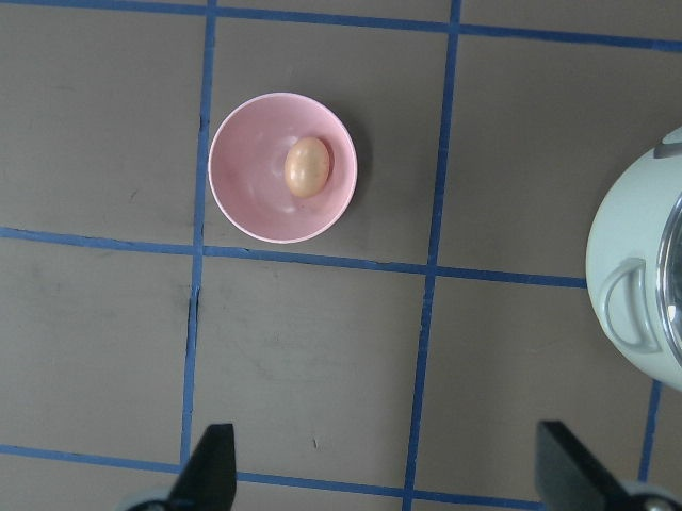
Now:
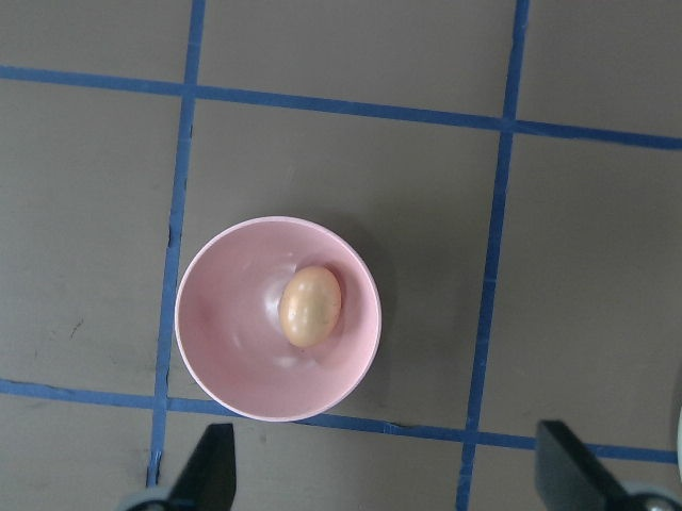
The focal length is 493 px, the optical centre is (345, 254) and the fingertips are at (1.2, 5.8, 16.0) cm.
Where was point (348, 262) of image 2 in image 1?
[334, 129]
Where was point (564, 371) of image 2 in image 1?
[501, 218]
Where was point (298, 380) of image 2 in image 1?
[298, 220]
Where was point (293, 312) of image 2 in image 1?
[294, 172]
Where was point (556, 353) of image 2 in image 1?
[495, 205]
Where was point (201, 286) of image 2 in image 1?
[227, 151]
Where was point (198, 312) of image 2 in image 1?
[225, 171]
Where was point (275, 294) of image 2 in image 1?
[281, 160]
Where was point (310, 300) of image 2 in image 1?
[306, 161]
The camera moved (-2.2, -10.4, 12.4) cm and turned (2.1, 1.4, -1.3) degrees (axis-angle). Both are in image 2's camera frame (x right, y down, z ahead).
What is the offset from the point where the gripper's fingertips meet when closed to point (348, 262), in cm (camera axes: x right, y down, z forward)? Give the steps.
Same point in image 1: (334, 129)
Lens distortion: small
Without the rotation = (334, 129) rotated by (-2.1, -1.4, 1.3) degrees = (325, 148)
Parallax in y = 148 - 262 = -114 px
Pixels from centre = 148 - 254 = -106 px
Depth = (focal length × move down - pixels from centre × move ahead) / parallax = (493 × (-10.4) - (-106) × 12.4) / (-114) = (-5127.2 - (-1314.4)) / (-114) = -3812.8 / (-114) = 33.4 cm
Right of the camera = (x - centre x) × depth / focal length = (348 - 345) × 33.4 / 493 = 0.2 cm
Down from the camera = (y - centre y) × depth / focal length = (262 - 254) × 33.4 / 493 = 0.5 cm
From the fingertips = (right, down, depth) - fingertips = (0.2, 0.5, 33.4) - (1.2, 5.8, 16.0) = (-1.0, -5.3, 17.4) cm
Is that point where the fingertips would close? no
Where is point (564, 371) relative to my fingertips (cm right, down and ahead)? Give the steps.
Same point in image 1: (501, 218)
Lens distortion: small
Without the rotation = (501, 218) rotated by (-2.1, -1.4, 1.3) degrees = (488, 240)
Parallax in y = 240 - 371 = -131 px
Pixels from centre = 240 - 254 = -14 px
Depth = (focal length × move down - pixels from centre × move ahead) / parallax = (493 × (-10.4) - (-14) × 12.4) / (-131) = (-5127.2 - (-173.6)) / (-131) = -4953.6 / (-131) = 37.8 cm
Right of the camera = (x - centre x) × depth / focal length = (564 - 345) × 37.8 / 493 = 16.8 cm
Down from the camera = (y - centre y) × depth / focal length = (371 - 254) × 37.8 / 493 = 9.0 cm
From the fingertips = (right, down, depth) - fingertips = (16.8, 9.0, 37.8) - (1.2, 5.8, 16.0) = (15.6, 3.2, 21.8) cm
Is that point where the fingertips would close? no
